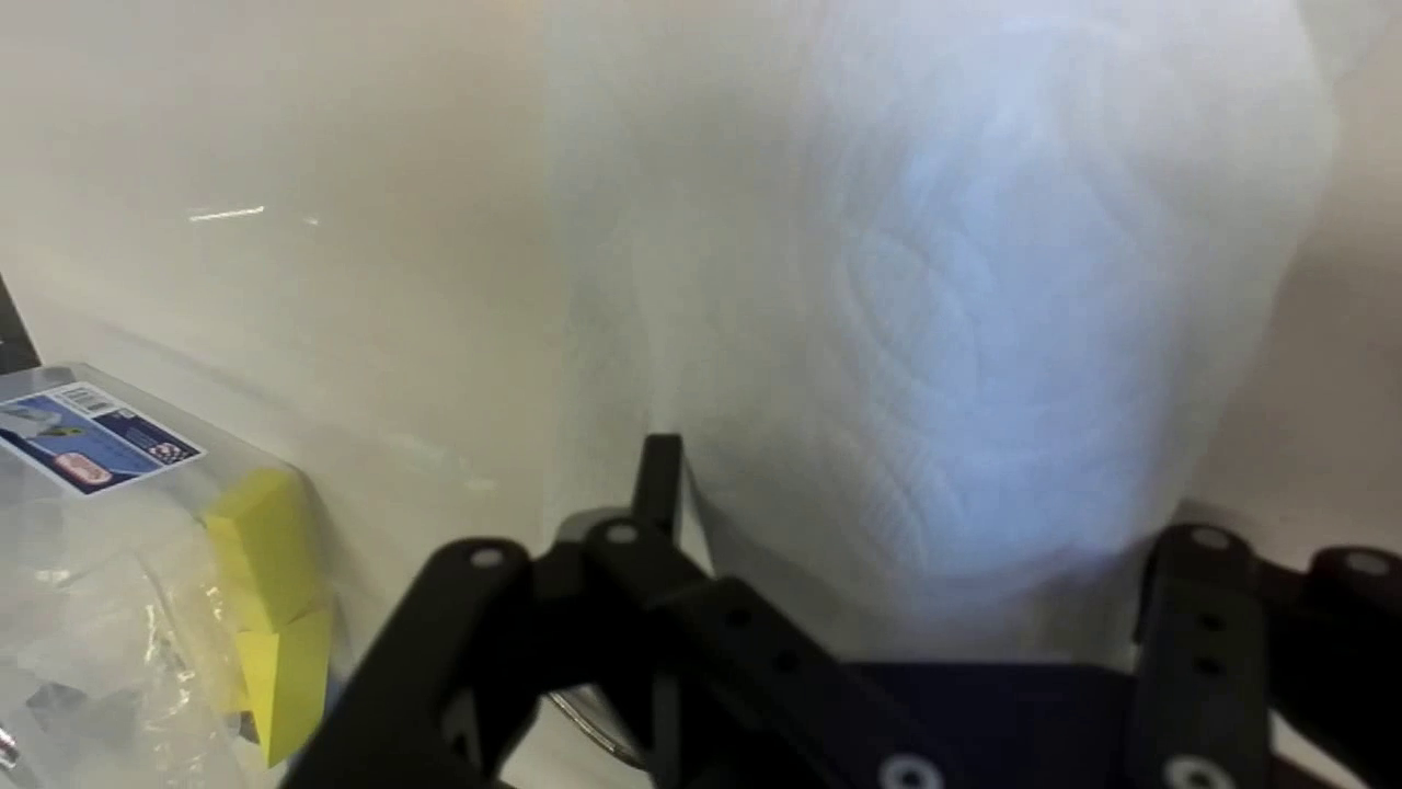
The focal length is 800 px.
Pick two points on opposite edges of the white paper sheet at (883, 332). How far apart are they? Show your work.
Actual span ~ 14.5 cm
Edges: (574, 332), (1263, 332)
Span in the image = 1263 - 574 = 689 px
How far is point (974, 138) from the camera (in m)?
0.13
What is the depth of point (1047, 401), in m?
0.14
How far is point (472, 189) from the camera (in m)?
0.20
